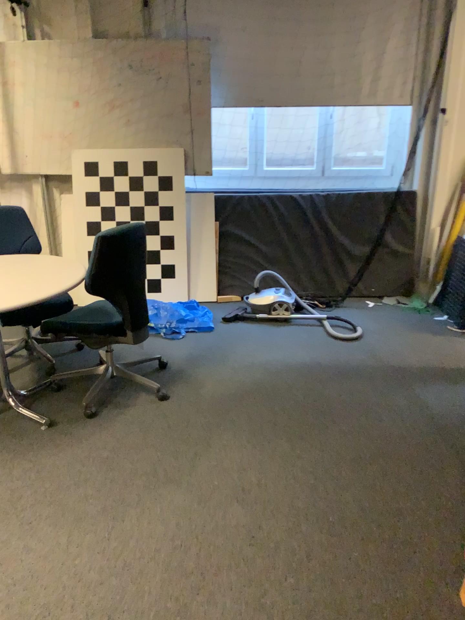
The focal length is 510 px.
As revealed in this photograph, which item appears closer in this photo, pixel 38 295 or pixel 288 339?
pixel 38 295

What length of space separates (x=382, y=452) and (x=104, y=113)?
3327mm

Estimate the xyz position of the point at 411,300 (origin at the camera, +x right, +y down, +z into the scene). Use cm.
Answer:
(152, -2, 433)

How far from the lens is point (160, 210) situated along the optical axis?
424cm

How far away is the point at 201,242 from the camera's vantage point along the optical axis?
171 inches

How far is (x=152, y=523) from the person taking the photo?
1977 millimetres

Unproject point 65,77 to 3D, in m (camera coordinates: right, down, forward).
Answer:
(-1.32, -1.80, 4.09)

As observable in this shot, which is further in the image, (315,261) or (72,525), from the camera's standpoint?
(315,261)

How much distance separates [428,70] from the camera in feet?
12.9

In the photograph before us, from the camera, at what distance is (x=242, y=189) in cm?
448

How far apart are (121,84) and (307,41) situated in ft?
4.91

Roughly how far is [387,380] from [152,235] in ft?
7.30

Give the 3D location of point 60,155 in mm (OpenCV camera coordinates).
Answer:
(-1429, -1239, 4293)

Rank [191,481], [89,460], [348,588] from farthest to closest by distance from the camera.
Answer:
[89,460] → [191,481] → [348,588]

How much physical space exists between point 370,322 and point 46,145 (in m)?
3.01

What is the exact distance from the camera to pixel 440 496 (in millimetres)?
2102

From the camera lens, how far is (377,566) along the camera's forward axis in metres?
1.78

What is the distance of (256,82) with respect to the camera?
411cm

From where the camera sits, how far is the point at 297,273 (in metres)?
4.42

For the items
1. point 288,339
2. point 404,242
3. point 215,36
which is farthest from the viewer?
point 404,242

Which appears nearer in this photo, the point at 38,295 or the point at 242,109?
the point at 38,295

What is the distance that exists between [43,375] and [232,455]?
138 centimetres

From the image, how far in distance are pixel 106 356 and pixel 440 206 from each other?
2890mm
